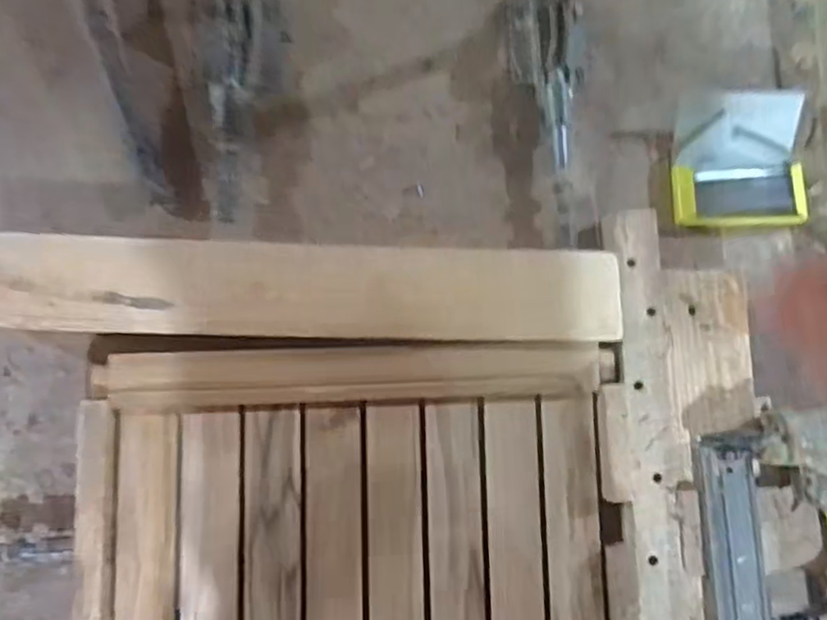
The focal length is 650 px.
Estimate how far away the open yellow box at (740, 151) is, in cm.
61.4
